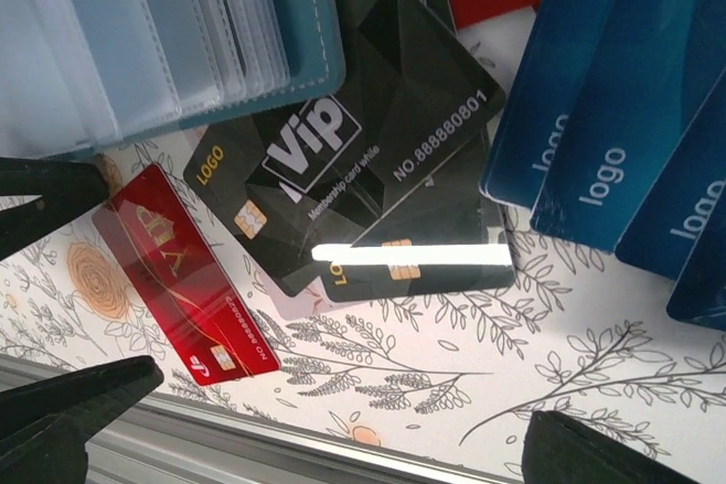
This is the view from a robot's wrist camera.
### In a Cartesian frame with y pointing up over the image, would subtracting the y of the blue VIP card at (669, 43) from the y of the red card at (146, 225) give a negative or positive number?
Negative.

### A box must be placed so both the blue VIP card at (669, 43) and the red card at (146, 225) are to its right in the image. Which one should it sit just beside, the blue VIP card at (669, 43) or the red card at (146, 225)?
The red card.

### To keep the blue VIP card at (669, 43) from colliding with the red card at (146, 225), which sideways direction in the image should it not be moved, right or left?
Left.

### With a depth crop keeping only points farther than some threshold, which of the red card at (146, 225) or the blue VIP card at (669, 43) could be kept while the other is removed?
The red card.

